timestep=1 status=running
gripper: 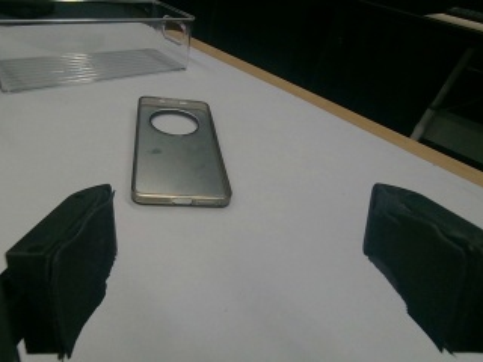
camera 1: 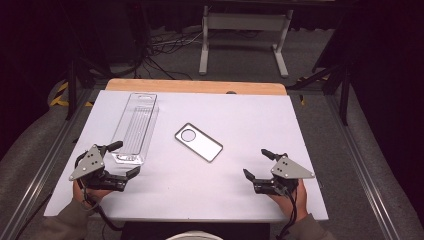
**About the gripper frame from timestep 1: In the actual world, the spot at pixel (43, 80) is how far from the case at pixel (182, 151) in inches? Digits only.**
7.9

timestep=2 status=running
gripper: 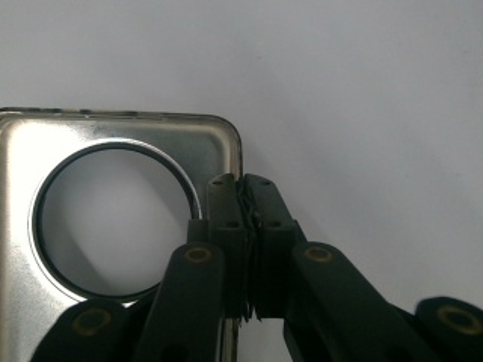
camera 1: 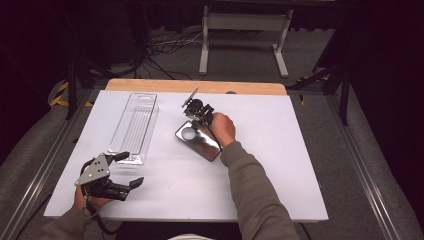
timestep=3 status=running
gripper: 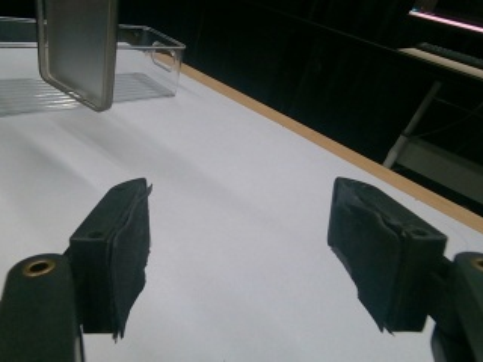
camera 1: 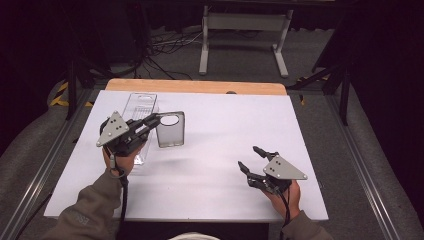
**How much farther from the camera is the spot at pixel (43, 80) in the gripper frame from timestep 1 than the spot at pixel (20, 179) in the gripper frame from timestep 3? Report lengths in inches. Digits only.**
4.1

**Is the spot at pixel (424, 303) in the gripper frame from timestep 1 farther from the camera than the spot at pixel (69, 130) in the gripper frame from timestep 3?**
no

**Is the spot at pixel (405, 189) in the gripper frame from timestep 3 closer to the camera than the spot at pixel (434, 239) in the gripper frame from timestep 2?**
no

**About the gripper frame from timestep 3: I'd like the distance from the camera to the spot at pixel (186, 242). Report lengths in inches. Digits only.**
9.8

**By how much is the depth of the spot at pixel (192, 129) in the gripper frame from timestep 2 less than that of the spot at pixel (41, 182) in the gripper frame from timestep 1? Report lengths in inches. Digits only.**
4.9

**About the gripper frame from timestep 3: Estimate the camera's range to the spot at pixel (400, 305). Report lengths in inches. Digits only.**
3.0

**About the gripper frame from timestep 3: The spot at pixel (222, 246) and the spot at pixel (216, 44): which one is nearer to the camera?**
spot at pixel (222, 246)

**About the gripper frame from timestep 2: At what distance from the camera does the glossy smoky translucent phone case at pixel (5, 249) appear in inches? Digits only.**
3.6

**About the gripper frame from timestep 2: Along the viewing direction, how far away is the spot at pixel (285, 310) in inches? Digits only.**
3.0

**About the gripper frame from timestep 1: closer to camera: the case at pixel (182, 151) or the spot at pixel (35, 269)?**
spot at pixel (35, 269)

